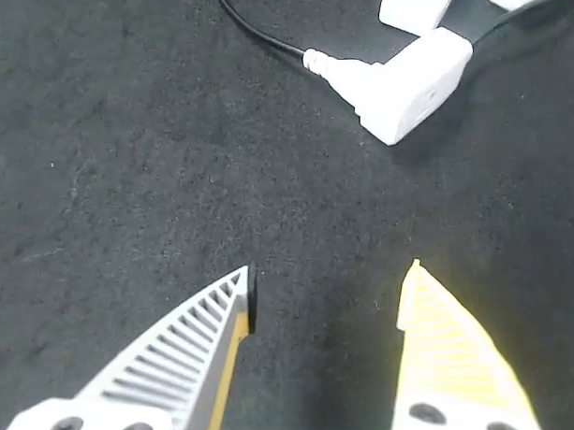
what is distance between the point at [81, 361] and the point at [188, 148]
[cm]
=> Around 10.0cm, point to point.
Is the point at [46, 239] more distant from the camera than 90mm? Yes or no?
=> Yes
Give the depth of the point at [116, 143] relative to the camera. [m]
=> The depth is 0.200m.
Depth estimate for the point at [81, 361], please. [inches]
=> 6.4in.
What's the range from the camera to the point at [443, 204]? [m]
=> 0.183m.
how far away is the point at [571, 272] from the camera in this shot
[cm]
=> It's 17.1cm away.
